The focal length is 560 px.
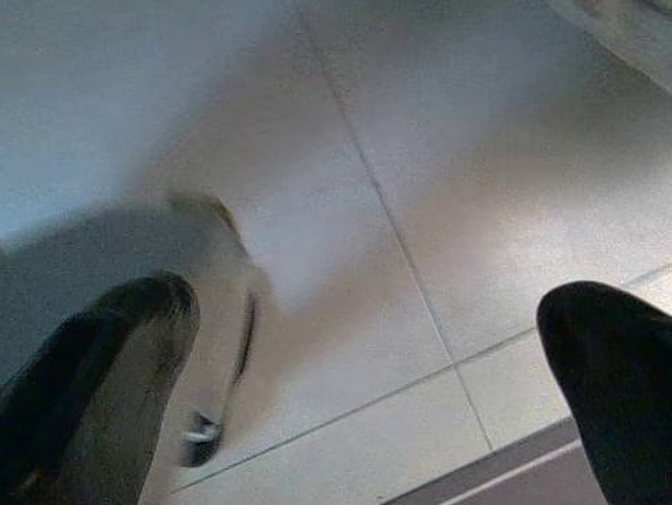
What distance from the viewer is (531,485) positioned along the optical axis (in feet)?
1.943

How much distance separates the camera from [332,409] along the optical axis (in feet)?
1.976

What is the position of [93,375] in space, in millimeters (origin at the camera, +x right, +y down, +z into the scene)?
(-30, 15, 67)

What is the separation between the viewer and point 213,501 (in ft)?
1.987

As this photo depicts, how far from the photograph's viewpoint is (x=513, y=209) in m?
0.588

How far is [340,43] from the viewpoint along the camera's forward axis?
0.558 meters

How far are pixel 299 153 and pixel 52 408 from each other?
20.40 inches

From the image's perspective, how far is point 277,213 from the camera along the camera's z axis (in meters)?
0.572

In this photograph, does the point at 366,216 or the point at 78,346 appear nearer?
the point at 78,346

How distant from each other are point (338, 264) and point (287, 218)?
71 mm

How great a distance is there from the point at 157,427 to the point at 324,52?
521 mm

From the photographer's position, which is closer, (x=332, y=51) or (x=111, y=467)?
(x=111, y=467)

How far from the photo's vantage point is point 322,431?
0.601 meters

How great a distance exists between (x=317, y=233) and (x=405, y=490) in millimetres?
294

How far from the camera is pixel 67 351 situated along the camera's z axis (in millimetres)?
70

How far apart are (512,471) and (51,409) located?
0.624m

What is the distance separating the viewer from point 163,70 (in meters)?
0.546

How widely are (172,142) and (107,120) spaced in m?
0.066

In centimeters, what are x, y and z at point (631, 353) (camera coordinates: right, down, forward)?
(4.1, 1.4, 7.8)

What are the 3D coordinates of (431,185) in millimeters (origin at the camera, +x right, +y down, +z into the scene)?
(99, -69, 579)

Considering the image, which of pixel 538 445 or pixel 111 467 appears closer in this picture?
pixel 111 467
